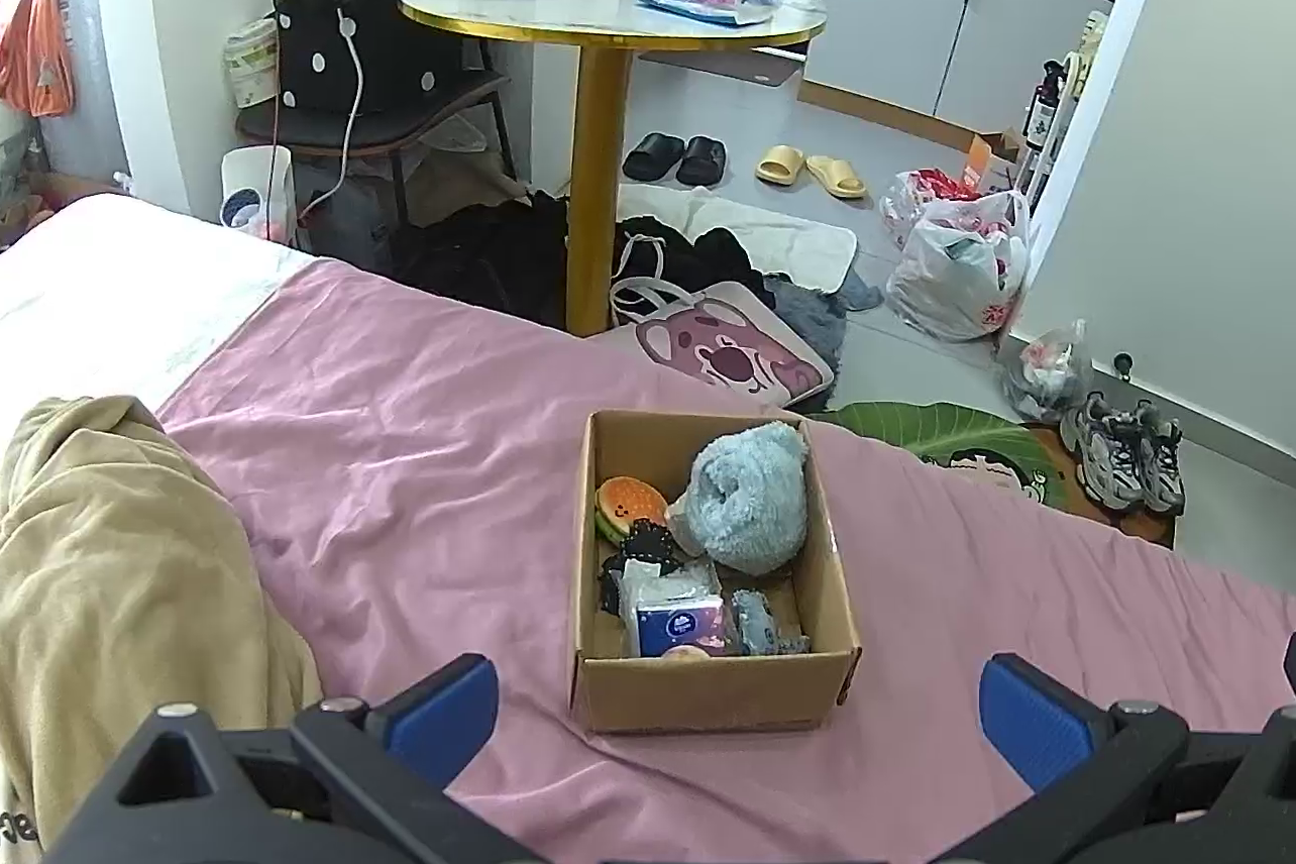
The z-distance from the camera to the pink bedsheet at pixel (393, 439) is 56.0 cm.
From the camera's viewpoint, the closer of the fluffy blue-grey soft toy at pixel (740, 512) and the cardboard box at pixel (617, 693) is the cardboard box.
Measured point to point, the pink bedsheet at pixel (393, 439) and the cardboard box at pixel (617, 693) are 30.9 cm apart.
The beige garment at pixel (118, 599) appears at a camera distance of 28.2 cm.
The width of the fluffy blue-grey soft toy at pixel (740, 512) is 8.6 cm.
